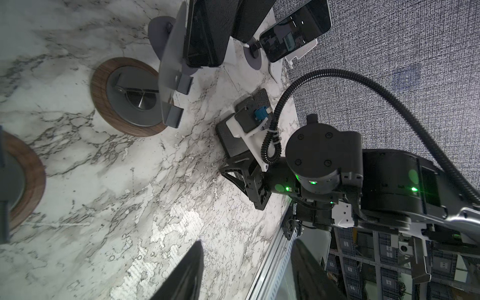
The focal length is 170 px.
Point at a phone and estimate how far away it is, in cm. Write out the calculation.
Location: (307, 23)
Opposite edges: (288, 15), (305, 43)
Size in pixels = √((305 - 288)² + (43 - 15)²) = 33 px
True size ≈ 6.7 cm
Depth = focal length × true size / size in pixels = 170 × 6.7 / 33 = 34.5 cm
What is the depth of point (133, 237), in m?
0.21
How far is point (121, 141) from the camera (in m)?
0.20
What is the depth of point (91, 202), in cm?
18.1
